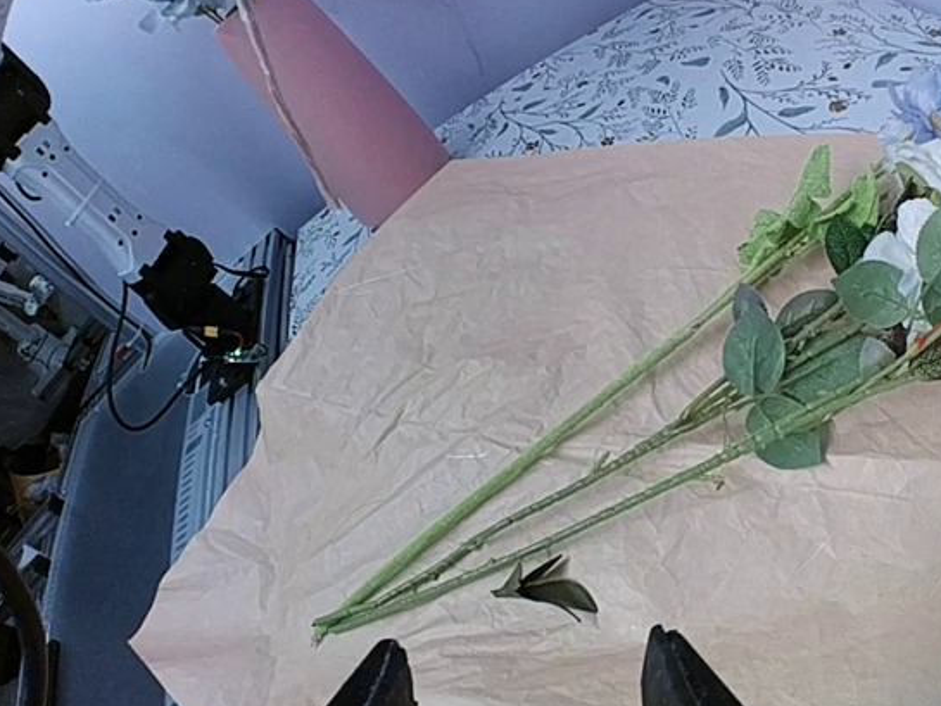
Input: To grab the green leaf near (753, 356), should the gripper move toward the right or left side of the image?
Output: right
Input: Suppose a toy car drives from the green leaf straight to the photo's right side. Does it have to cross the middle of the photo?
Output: no
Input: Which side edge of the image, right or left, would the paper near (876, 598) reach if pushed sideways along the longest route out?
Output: left
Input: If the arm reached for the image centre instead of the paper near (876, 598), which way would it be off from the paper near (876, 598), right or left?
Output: left
